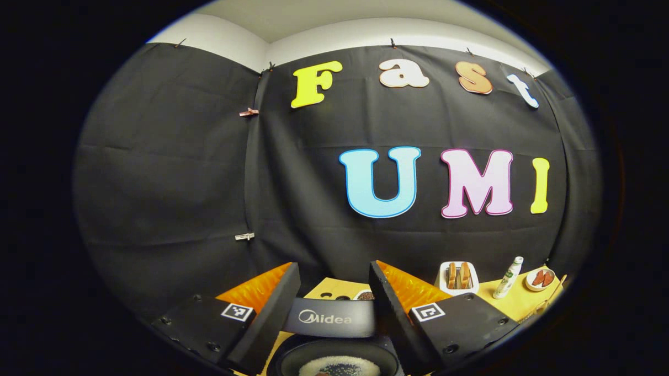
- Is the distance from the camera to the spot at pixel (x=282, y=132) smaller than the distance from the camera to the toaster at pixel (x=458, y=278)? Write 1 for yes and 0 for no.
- 0
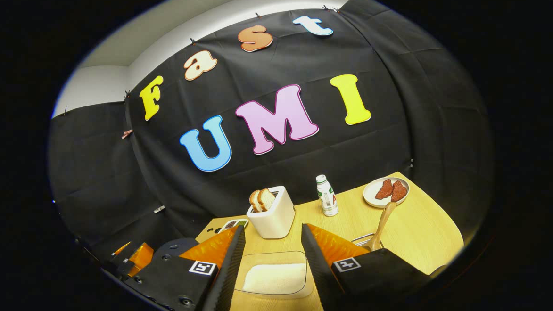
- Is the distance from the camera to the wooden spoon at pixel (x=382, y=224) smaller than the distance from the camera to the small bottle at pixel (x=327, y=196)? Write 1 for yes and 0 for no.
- 1
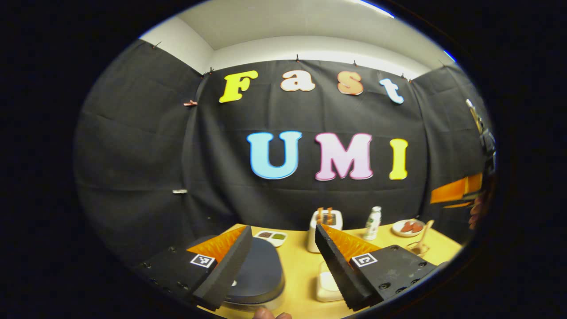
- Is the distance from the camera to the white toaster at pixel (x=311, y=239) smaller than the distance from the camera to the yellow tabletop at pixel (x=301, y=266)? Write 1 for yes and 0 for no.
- 0
